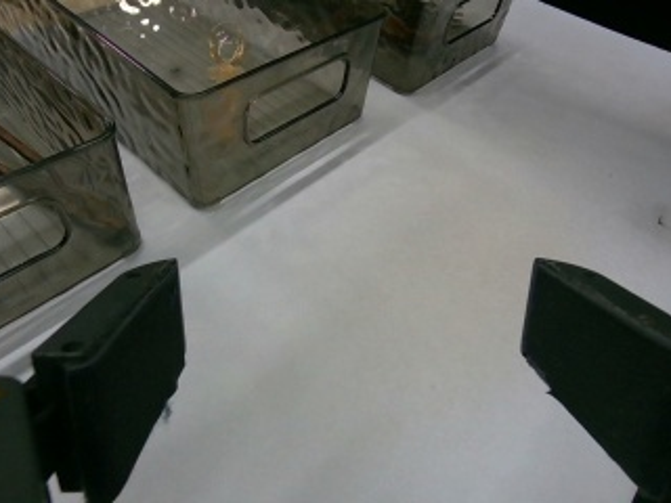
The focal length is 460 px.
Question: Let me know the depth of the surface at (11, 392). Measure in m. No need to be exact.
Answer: roughly 0.06 m

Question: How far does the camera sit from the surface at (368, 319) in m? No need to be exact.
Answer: roughly 0.23 m

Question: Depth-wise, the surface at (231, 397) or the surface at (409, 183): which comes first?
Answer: the surface at (231, 397)

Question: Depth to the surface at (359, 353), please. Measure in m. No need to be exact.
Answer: roughly 0.22 m

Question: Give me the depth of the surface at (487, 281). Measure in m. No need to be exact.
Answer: roughly 0.26 m

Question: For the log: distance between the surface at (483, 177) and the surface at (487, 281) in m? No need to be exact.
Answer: roughly 0.09 m

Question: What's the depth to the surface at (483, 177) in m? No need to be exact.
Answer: roughly 0.31 m

